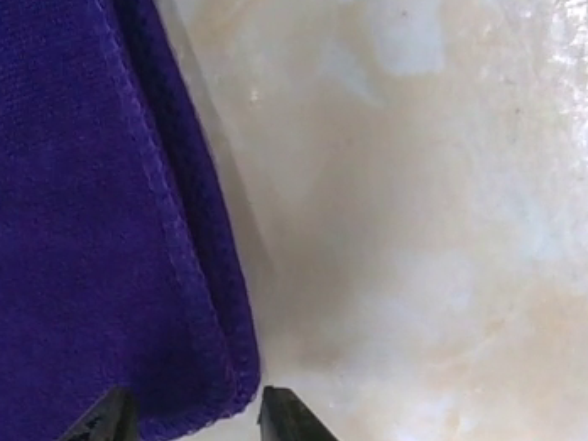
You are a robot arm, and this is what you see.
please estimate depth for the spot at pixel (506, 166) roughly 5.6 in
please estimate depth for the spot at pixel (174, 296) roughly 6.0 in
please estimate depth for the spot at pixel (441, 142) roughly 5.6 in
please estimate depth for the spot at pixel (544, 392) roughly 6.0 in
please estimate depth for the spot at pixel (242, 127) roughly 5.7 in
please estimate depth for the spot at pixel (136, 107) roughly 5.6 in
